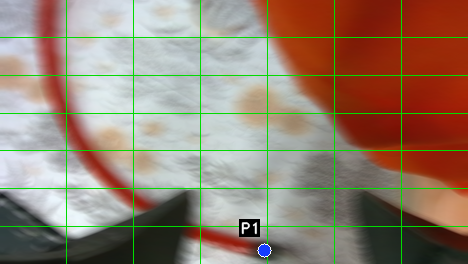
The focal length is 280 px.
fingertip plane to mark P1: 3.7 cm
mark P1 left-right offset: 1.1 cm left
